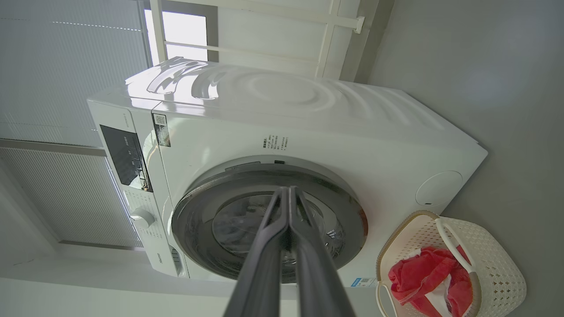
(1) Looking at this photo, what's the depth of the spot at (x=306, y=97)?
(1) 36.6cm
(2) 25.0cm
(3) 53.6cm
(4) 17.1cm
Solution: 3
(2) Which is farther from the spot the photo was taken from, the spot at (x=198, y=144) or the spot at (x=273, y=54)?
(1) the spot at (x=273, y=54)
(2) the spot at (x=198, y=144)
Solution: 1
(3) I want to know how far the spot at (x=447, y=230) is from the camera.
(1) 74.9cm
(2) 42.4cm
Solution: 2
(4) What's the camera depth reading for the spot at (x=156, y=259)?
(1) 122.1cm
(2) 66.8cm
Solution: 2
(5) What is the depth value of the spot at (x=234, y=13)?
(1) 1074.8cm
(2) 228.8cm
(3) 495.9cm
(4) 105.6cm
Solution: 4
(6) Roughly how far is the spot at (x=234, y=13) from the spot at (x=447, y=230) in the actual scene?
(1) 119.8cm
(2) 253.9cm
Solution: 1
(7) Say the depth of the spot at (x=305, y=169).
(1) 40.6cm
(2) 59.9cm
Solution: 1
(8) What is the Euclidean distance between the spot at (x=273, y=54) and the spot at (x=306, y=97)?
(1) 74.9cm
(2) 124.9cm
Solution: 1
